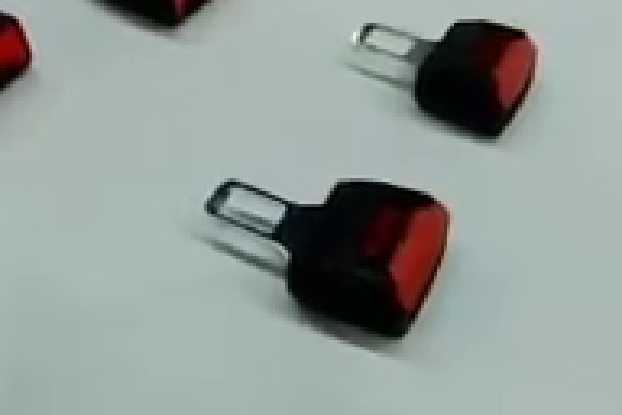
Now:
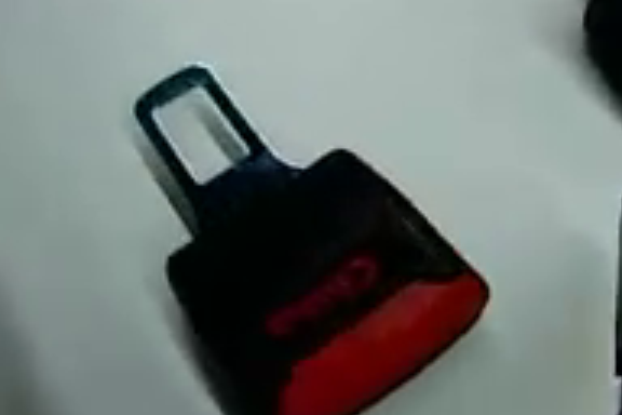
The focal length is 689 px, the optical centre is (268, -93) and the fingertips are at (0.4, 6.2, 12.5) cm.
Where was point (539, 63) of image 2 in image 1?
[395, 124]
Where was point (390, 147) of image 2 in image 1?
[364, 172]
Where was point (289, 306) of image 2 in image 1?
[368, 240]
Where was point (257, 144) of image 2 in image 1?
[288, 203]
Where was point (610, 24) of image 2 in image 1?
[431, 88]
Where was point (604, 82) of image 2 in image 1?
[438, 119]
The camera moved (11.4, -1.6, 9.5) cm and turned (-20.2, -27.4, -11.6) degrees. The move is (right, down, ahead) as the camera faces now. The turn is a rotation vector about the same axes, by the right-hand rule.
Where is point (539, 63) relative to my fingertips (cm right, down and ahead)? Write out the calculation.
Match in image 1: (395, 124)
Lens distortion: too large to triangulate
Estimated depth ≈ 16.4 cm
Right of the camera ≈ 7.0 cm
Down from the camera ≈ 4.0 cm
From the fingertips = (right, down, depth) - fingertips = (7.0, 4.0, 16.4) - (0.4, 6.2, 12.5) = (6.6, -2.2, 3.9) cm
Between the fingers? no
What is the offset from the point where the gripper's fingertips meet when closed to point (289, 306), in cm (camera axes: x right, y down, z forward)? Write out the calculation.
Match in image 1: (368, 240)
Lens distortion: large, but it has little effect on this depth
Without the rotation = (368, 240) rotated by (20.2, 27.4, 11.6) degrees = (671, 53)
Parallax in x = 671 - 289 = 382 px
Pixels from centre = 671 - 268 = 403 px
Depth = (focal length × move right - pixels from centre × move ahead) / parallax = (689 × 11.4 - 403 × 9.5) / 382 = (7854.6 - 3828.5) / 382 = 4026.1 / 382 = 10.5 cm
Right of the camera ≈ 0.4 cm
Down from the camera ≈ 6.9 cm
From the fingertips = (right, down, depth) - fingertips = (0.4, 6.9, 10.5) - (0.4, 6.2, 12.5) = (0.0, 0.7, -2.0) cm
Between the fingers? yes
